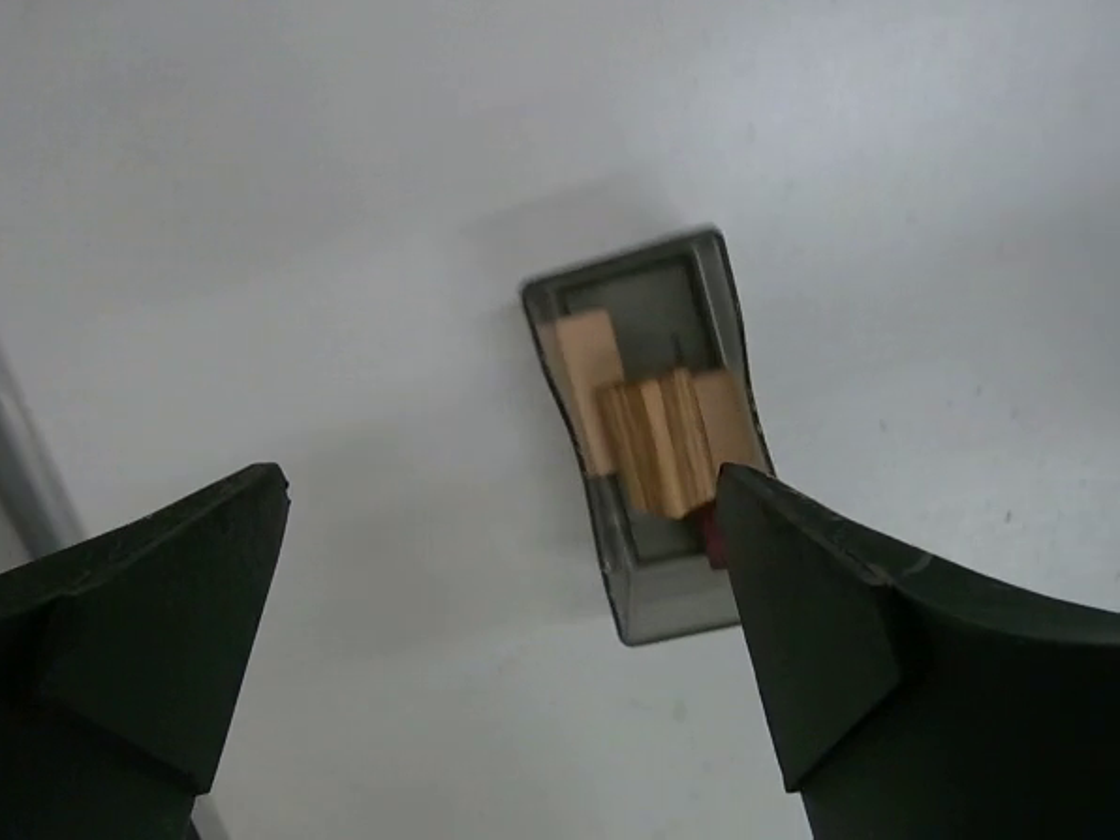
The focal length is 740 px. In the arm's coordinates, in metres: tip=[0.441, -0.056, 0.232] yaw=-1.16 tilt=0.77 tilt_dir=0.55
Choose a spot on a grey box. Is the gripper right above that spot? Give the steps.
Grey box: pixel (666, 294)
Spot straight below the gripper: (571, 381)
Error right in the picture: about 0.044 m
Error up in the picture: about 0.040 m
Picture right, in the arm's axes = (cos(yaw), sin(yaw)) = (cos(-1.16), sin(-1.16)) = (0.399, -0.917)
Picture up, in the arm's axes = (-sin(yaw), cos(yaw)) = (0.917, 0.399)
Move = error right * picture right + error up * picture up = 0.044 * (0.399, -0.917) + 0.040 * (0.917, 0.399) = (0.054, -0.024) m
Target = tip + move = (0.441, -0.056) + (0.054, -0.024) = (0.495, -0.080) m
Distance to move = sqrt(0.054^2 + (-0.024)^2) = 0.059 m
Lined up (within 0.02 m)? 0.059 >= 0.02, so no
